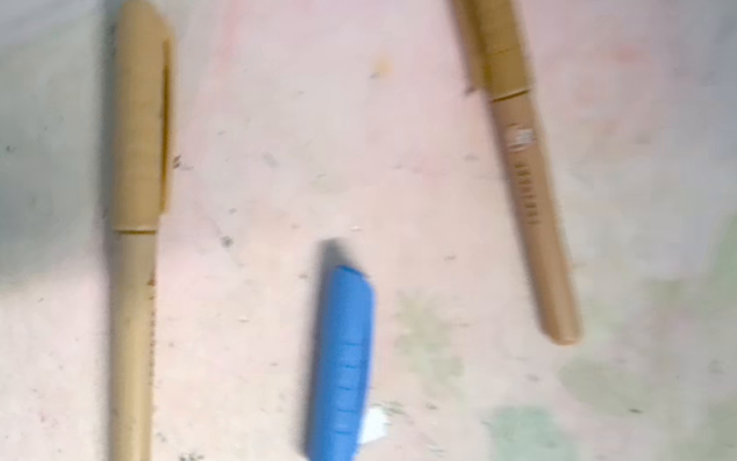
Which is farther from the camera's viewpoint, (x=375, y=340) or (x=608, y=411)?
(x=608, y=411)

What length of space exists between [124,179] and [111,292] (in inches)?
1.21

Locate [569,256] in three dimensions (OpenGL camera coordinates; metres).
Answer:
(0.064, -0.009, -0.244)

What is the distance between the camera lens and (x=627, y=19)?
10.05 inches

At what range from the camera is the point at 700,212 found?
0.276m

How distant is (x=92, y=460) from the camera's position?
0.511 feet

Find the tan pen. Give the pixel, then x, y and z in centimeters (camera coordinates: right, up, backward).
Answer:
[138,275], at (-6.2, -1.2, -15.2)

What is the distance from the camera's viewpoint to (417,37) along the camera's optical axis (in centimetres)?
20.9

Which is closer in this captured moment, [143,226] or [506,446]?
[143,226]

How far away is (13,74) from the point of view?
14.2 cm

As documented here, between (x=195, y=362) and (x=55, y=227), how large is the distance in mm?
56

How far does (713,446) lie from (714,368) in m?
0.028

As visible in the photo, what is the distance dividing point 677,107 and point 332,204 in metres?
0.144

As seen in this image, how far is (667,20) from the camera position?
0.868 feet

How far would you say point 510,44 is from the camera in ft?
0.703

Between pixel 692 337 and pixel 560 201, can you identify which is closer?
pixel 560 201

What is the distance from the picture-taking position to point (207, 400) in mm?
174

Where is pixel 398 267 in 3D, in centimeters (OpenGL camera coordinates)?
(0.7, -1.2, -20.8)
